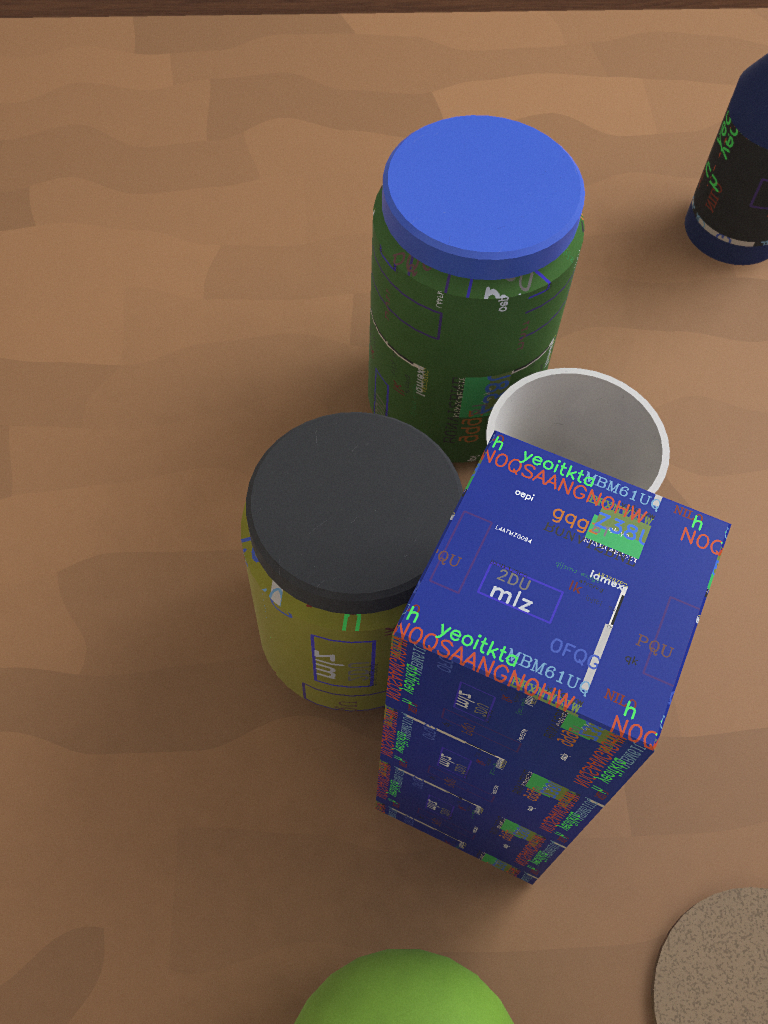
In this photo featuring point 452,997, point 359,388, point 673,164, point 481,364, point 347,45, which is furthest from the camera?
point 347,45

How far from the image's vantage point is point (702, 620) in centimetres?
47.0

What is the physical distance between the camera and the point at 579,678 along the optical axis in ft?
0.832

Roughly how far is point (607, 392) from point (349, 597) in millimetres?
166

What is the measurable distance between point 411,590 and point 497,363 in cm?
13.0

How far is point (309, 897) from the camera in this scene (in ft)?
1.327

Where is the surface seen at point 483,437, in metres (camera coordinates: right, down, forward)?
(0.048, -0.036, 0.485)

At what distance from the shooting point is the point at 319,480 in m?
0.367

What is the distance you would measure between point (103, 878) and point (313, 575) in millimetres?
164

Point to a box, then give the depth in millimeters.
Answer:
(539, 654), 256 millimeters

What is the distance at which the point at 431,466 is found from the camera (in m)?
0.371

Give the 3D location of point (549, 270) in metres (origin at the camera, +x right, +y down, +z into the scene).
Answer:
(0.066, -0.096, 0.402)

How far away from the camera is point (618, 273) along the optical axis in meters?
0.575

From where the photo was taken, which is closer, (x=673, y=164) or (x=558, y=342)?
(x=558, y=342)

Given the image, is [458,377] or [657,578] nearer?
[657,578]

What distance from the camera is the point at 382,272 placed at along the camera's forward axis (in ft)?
1.377

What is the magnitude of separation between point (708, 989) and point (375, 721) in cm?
16.7

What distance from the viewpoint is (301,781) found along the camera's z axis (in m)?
0.427
